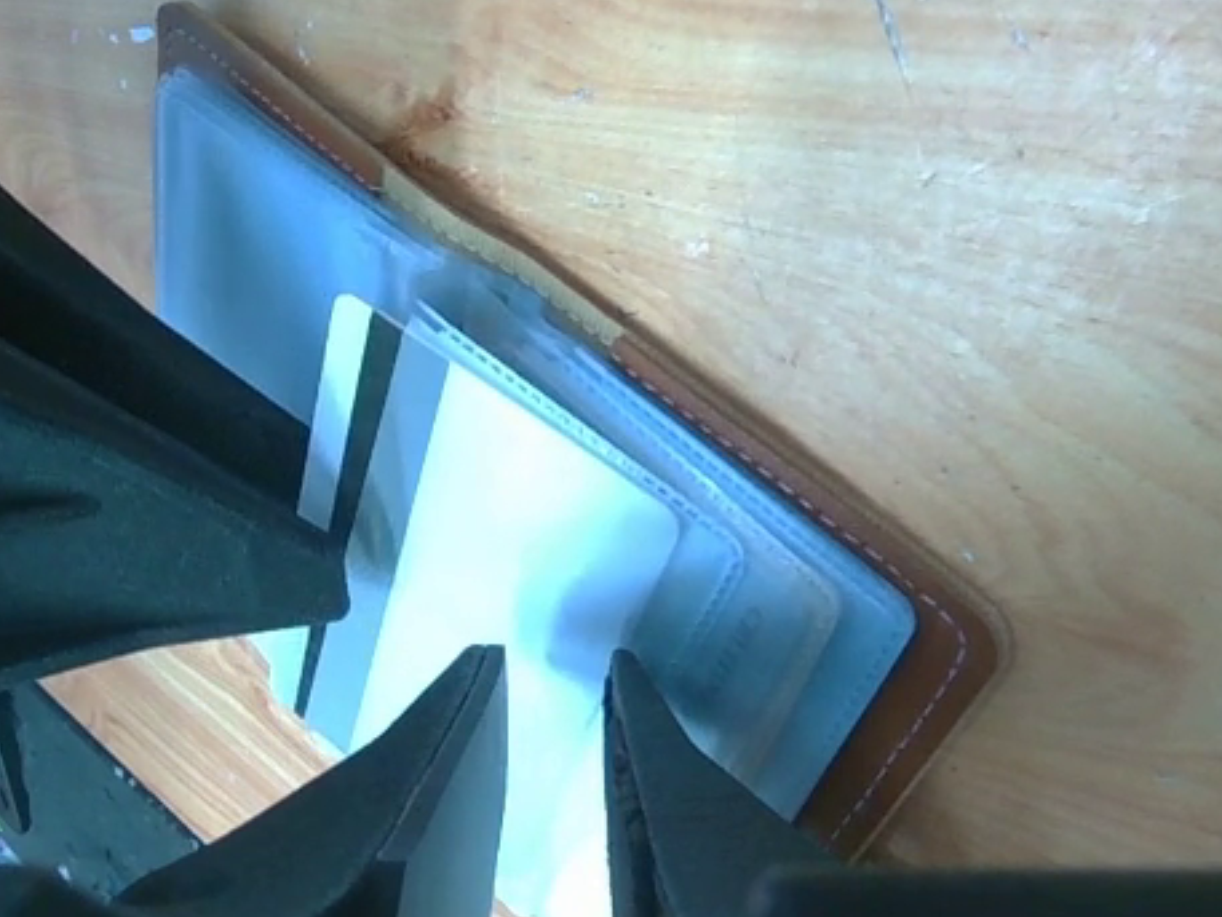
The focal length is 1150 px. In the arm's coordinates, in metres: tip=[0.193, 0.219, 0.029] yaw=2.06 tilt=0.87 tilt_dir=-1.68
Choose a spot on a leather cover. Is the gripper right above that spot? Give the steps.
Leather cover: pixel (955, 653)
Where the gripper would land: (584, 657)
Gap right in the image ≈ 0.048 m
Gap up in the image ≈ 0.018 m
Image right, in the arm's axes = (cos(yaw), sin(yaw)) = (cos(2.06), sin(2.06)) = (-0.470, 0.883)
Image up, in the arm's axes = (-sin(yaw), cos(yaw)) = (-0.883, -0.470)
Move = gap right × image right + gap up × image up = 0.048 × (-0.470, 0.883) + 0.018 × (-0.883, -0.470) = (-0.038, 0.034) m
Goal = tip + move = (0.193, 0.219) + (-0.038, 0.034) = (0.155, 0.253) m
Distance to move = √((-0.038)² + 0.034²) = 0.051 m
Lined up (within 0.02 m)? 0.051 ≥ 0.02, so no
